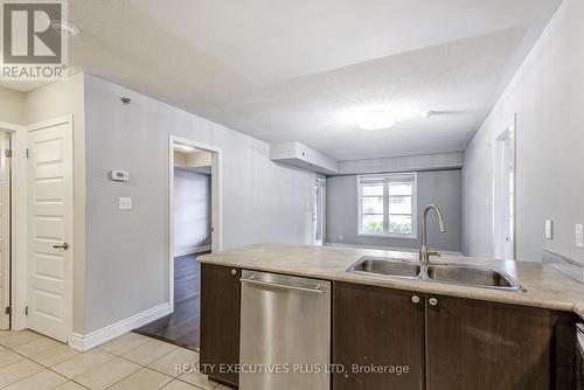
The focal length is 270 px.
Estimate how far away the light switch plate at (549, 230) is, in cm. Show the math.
Edges: (549, 219), (548, 239)
Actual span ≈ 13.2 cm
Apparent span = √((549 - 548)² + (239 - 219)²) = 20 px
Distance from the camera = focal length × actual span / apparent span = 270 × 13.2 / 20 = 178.2 cm
